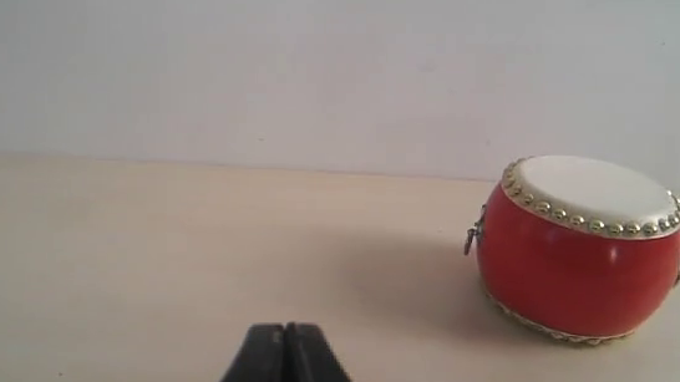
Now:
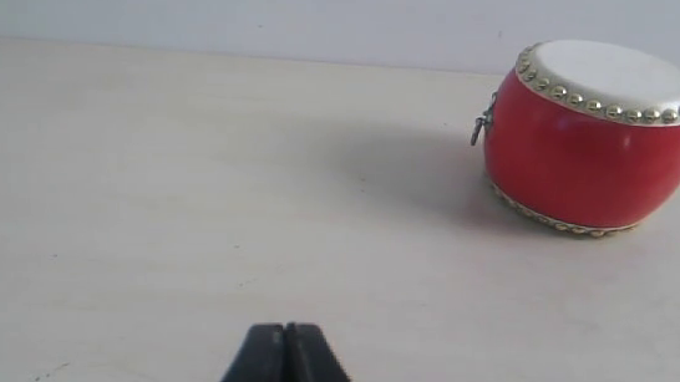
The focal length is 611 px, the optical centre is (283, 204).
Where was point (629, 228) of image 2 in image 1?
[624, 336]
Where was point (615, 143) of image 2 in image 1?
[602, 255]
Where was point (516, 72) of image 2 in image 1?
[502, 187]
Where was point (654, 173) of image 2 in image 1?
[642, 284]
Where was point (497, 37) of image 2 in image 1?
[485, 149]
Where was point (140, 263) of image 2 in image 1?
[142, 379]
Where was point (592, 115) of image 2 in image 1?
[576, 229]
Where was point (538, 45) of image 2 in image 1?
[522, 161]
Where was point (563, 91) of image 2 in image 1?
[547, 206]
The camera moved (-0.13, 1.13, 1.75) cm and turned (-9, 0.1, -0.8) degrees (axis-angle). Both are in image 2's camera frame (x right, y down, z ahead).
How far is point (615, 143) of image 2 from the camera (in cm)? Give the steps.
Match in image 1: (602, 255)
Lens distortion: small
Without the rotation = (602, 255) rotated by (9, -0.1, 0.8) degrees = (600, 163)
Parallax in y = 163 - 143 = 20 px
Pixels from centre = 163 - 204 = -41 px
Depth = (focal length × move down - pixels from centre × move ahead) / parallax = (611 × 1.13 - (-41) × 1.75) / 20 = (690.43 - (-71.75)) / 20 = 762.18 / 20 = 38.1 cm
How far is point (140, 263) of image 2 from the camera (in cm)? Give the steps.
Match in image 1: (142, 379)
Lens distortion: small
Without the rotation = (142, 379) rotated by (9, -0.1, 0.8) degrees = (144, 277)
Parallax in y = 277 - 263 = 14 px
Pixels from centre = 277 - 204 = 73 px
Depth = (focal length × move down - pixels from centre × move ahead) / parallax = (611 × 1.13 - 73 × 1.75) / 14 = (690.43 - 127.75) / 14 = 562.68 / 14 = 40.2 cm
